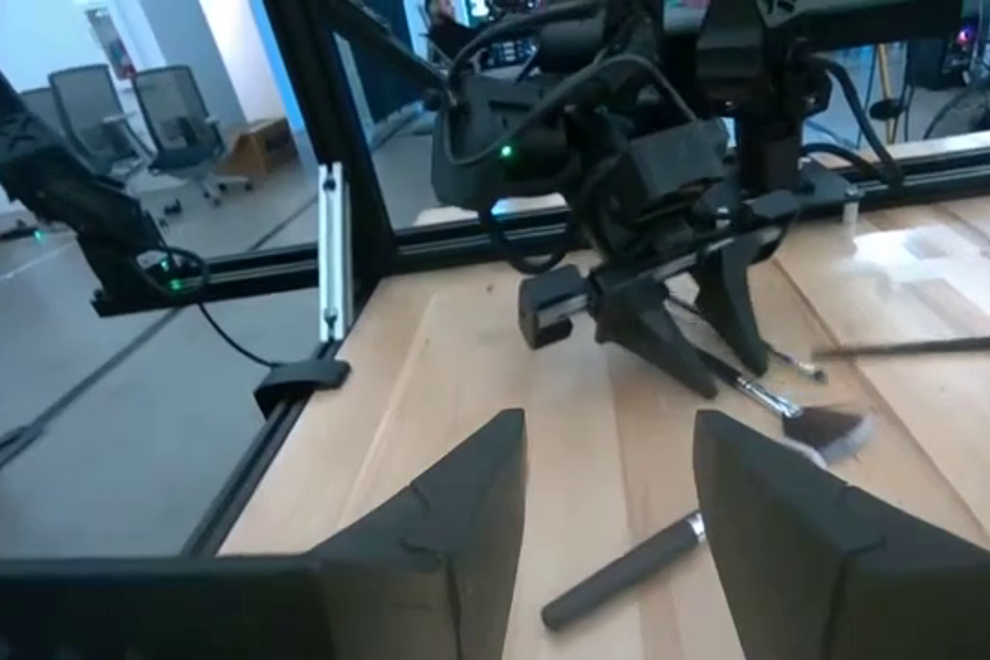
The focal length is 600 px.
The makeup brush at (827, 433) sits 218 mm from the gripper's fingertips.
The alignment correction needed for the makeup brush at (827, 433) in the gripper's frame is 120 mm to the right and 91 mm down.
